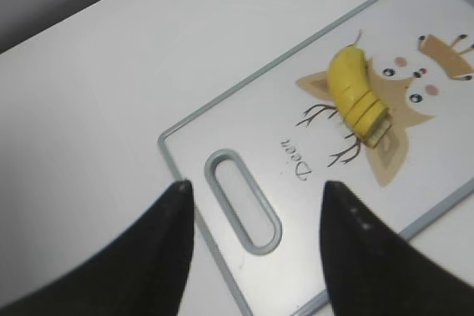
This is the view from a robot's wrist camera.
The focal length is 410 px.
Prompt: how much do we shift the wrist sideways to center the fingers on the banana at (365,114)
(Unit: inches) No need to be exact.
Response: From here, 4 in to the right.

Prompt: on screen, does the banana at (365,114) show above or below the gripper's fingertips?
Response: The banana at (365,114) appears above the gripper's fingertips in the picture.

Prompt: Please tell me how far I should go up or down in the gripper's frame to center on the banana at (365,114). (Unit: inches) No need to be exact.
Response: It's 3 in down in the gripper's frame.

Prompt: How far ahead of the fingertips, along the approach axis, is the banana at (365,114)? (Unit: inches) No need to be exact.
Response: 10 in ahead.

